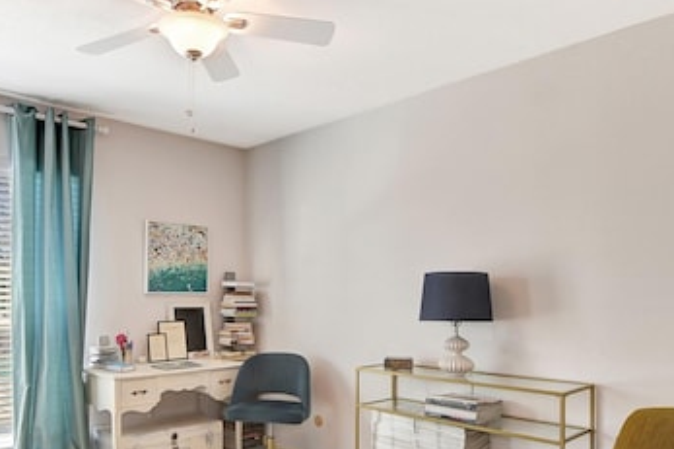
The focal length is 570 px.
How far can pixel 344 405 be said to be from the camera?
12.9 feet

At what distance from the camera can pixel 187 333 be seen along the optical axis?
4316 mm

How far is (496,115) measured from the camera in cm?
330

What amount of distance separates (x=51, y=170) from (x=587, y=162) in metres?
3.13

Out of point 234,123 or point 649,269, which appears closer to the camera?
point 649,269

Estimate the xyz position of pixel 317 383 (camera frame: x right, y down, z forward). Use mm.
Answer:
(-151, 1195, 4143)

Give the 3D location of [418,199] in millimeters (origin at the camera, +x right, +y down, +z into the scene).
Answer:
(495, -140, 3621)

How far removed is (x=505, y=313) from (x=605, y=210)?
2.36 feet

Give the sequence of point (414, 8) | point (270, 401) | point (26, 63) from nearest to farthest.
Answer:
point (414, 8), point (26, 63), point (270, 401)

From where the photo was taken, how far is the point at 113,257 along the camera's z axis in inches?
159

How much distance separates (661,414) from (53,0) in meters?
3.02

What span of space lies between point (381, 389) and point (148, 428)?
169 cm

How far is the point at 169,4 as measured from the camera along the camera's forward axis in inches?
86.3

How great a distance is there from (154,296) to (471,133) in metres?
2.53

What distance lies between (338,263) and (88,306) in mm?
1791

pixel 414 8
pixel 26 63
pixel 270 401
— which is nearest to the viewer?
pixel 414 8

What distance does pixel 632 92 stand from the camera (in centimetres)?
281

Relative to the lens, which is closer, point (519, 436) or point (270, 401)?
point (519, 436)

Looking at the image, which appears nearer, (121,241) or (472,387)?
(472,387)

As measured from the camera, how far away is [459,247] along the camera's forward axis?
3.39m

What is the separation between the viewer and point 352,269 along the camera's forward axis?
397 cm

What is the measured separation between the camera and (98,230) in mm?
3973

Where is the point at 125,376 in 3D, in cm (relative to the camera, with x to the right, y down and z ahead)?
(-136, 97, 348)
